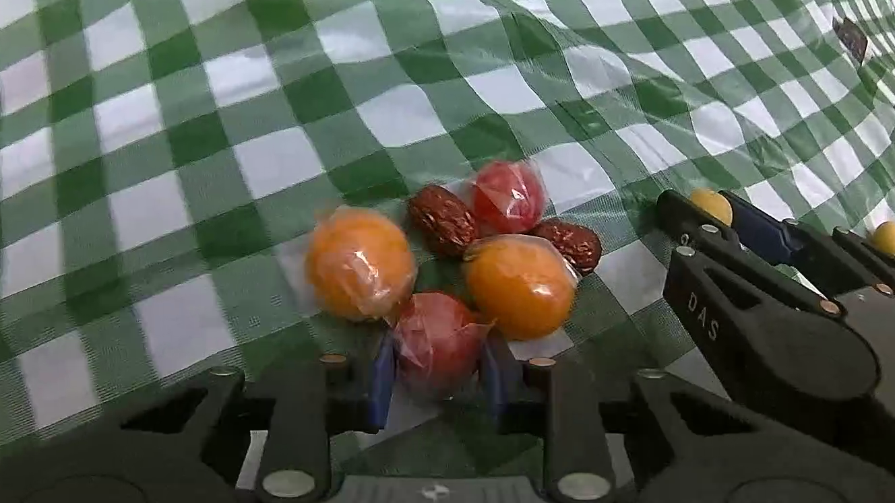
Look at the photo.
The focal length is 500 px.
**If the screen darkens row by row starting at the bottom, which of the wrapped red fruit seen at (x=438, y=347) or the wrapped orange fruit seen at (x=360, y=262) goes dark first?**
The wrapped red fruit

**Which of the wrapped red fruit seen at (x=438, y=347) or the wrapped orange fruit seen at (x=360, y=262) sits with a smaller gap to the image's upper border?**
The wrapped orange fruit

